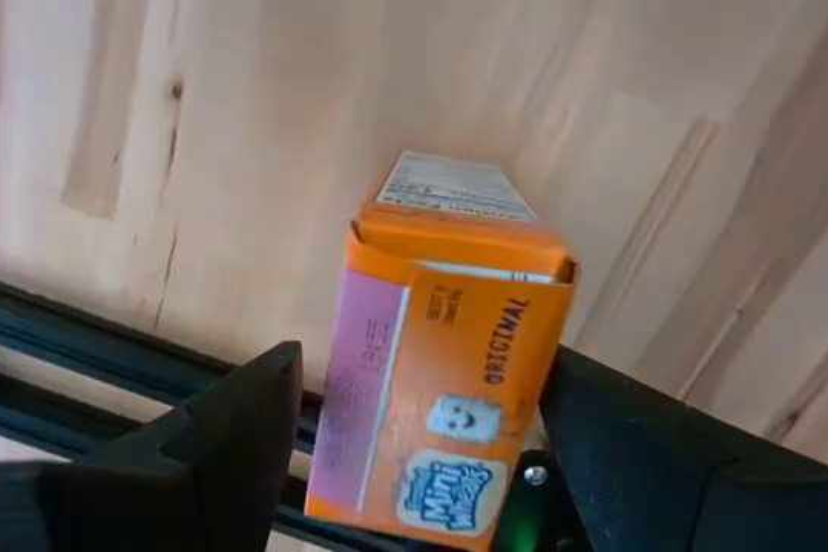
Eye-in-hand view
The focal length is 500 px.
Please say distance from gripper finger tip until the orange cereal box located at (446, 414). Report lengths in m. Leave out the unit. 0.019
